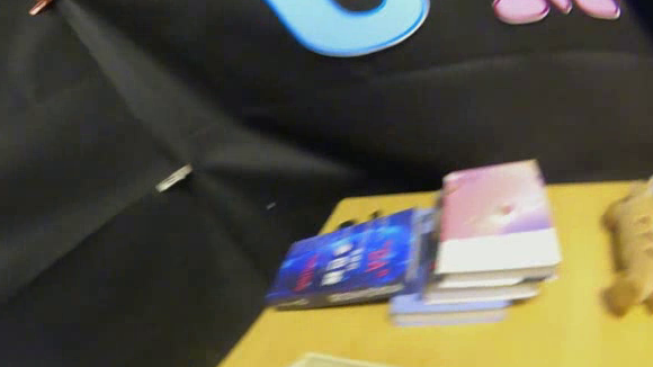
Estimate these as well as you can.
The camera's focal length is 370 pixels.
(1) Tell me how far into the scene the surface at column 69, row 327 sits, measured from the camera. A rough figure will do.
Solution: About 24 in.
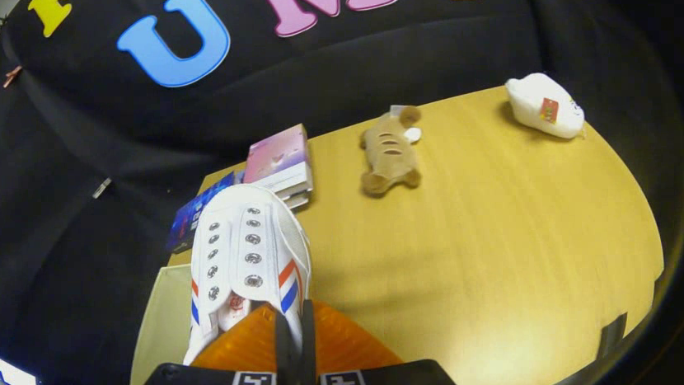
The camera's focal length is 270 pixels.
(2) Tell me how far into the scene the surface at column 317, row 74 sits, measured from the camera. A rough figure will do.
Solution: About 26 in.
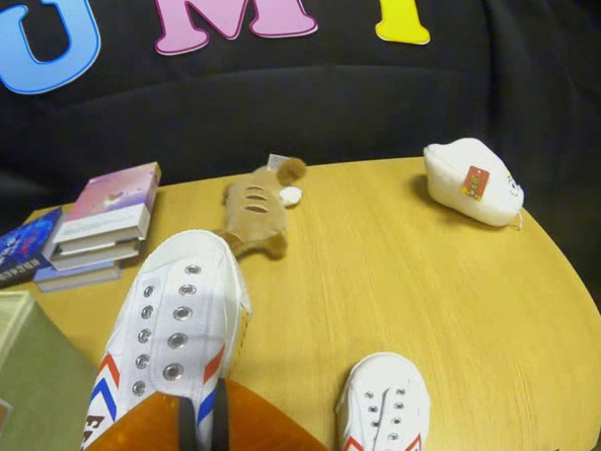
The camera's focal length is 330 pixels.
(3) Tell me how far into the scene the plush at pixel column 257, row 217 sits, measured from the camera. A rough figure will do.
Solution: About 19 in.
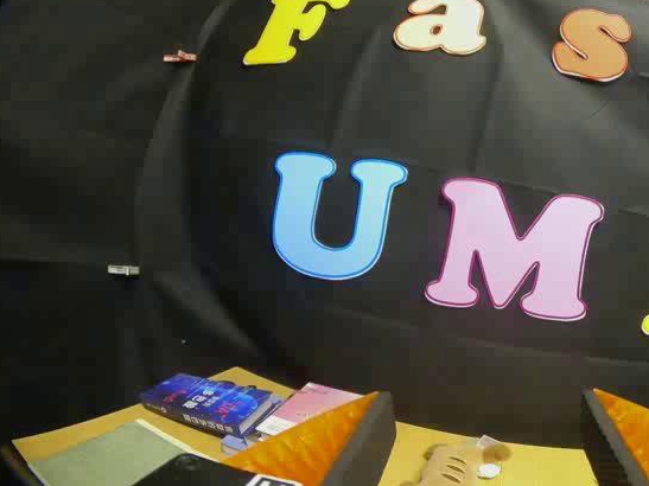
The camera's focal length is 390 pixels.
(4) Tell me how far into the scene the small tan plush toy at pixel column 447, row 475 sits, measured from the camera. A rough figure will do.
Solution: About 19 in.
